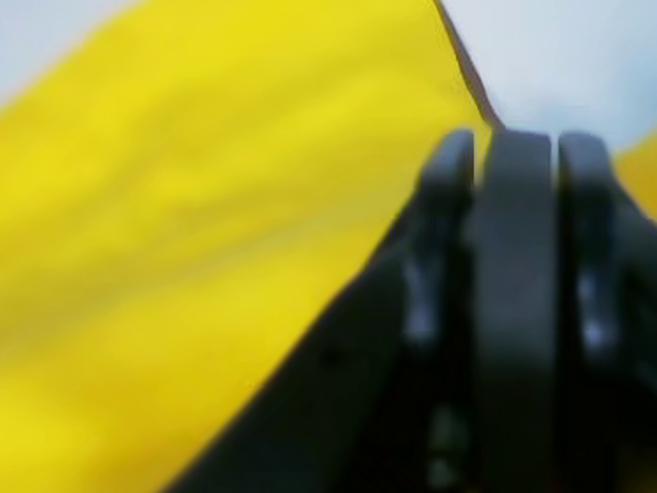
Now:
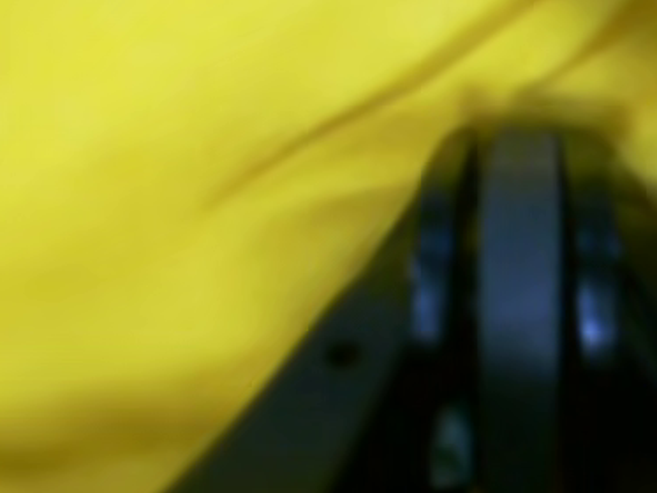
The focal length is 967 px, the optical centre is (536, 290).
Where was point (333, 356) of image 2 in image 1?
on the gripper
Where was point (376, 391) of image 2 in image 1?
on the gripper
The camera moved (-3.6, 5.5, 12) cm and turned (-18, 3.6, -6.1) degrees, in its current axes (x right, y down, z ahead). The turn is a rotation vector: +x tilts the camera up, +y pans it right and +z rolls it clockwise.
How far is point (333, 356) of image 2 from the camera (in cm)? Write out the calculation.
Match in image 1: it moves with the camera, so can't triangulate
Depth ≈ 8.4 cm
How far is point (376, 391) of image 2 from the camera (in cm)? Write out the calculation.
Match in image 1: it moves with the camera, so can't triangulate
Depth ≈ 7.8 cm
